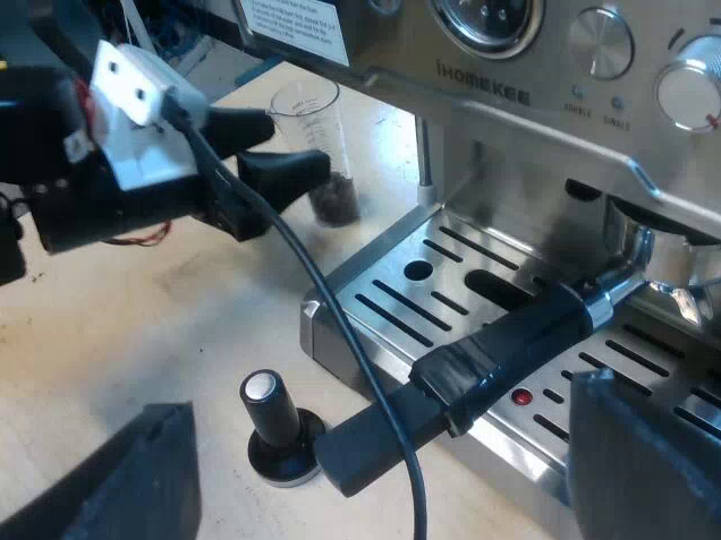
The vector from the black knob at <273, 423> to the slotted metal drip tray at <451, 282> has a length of 13.9 cm.
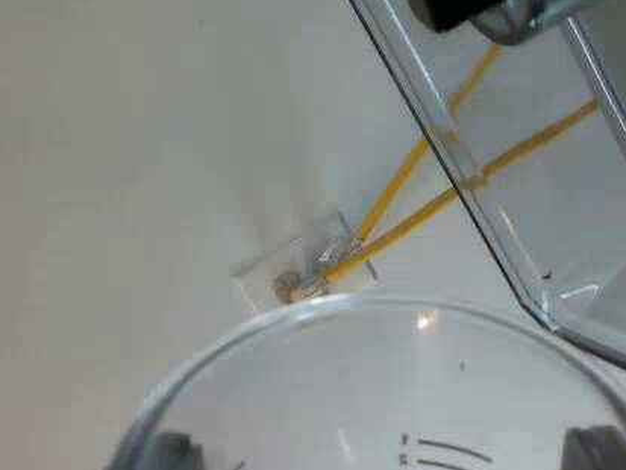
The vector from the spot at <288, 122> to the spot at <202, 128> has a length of 7.1 cm.
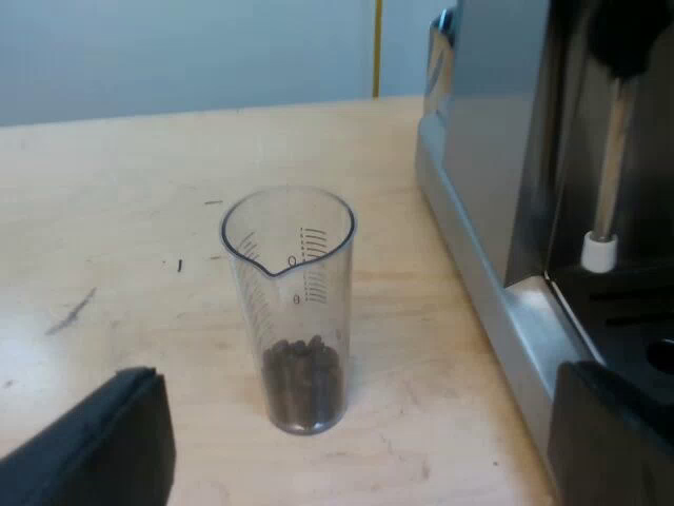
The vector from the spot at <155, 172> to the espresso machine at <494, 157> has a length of 27.8 cm.
